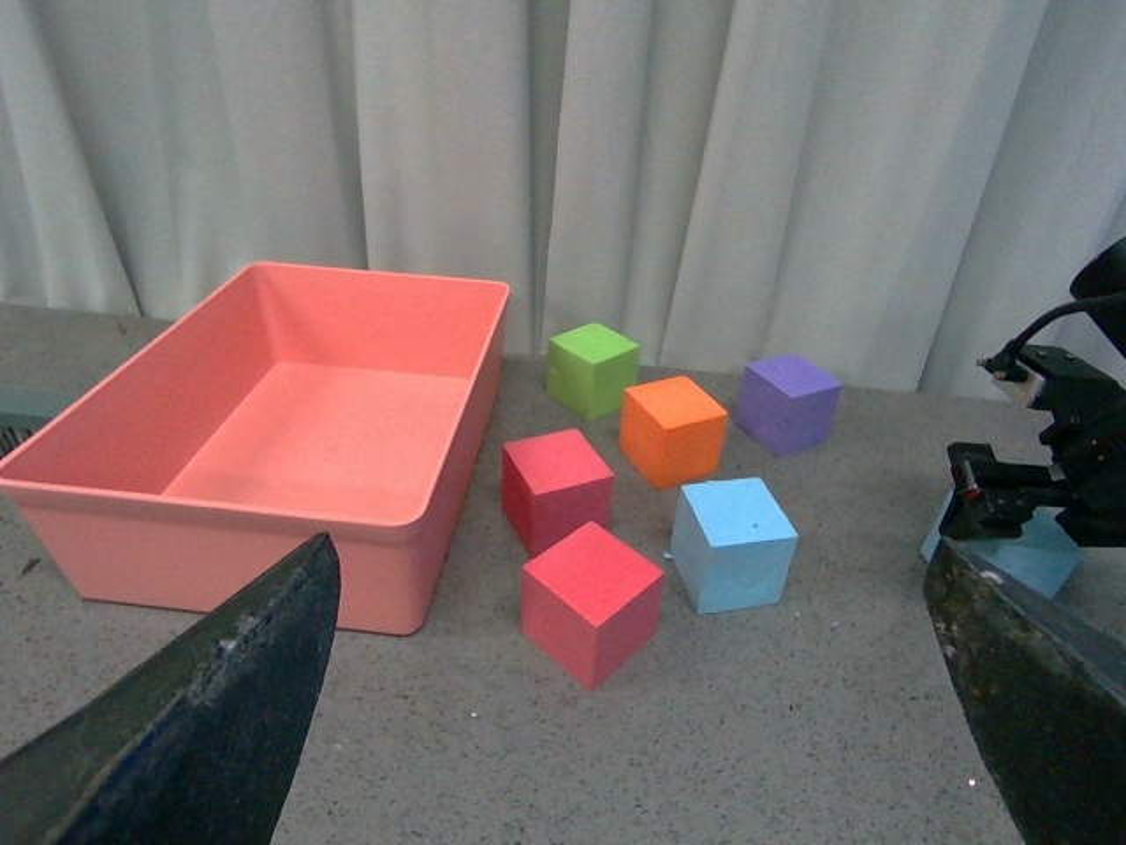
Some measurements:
### Quick check: the smooth blue block at (732, 536) wider than 200 mm?
No.

### Please tell me whether the smooth blue block at (732, 536) or the salmon bin is farther from the camera.
The salmon bin.

### how far is the smooth blue block at (732, 536) from the salmon bin at (314, 400) in real life
400 mm.

